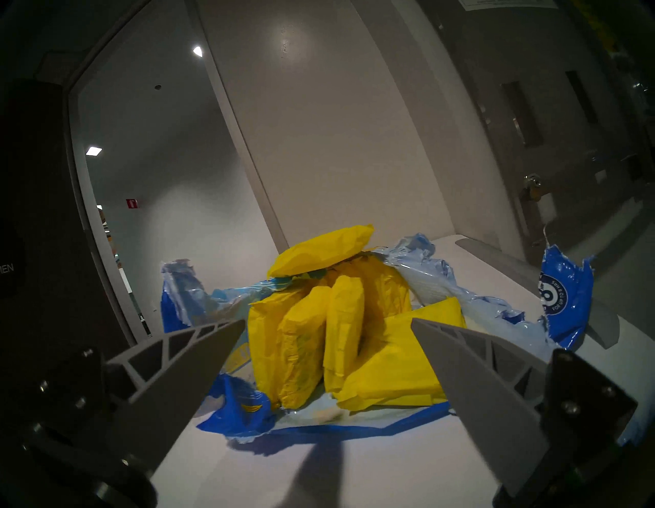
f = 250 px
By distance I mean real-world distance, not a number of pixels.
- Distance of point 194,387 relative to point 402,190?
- 64.0 cm.
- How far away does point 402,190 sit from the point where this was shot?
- 63.1 cm.
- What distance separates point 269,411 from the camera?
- 16.5 cm.
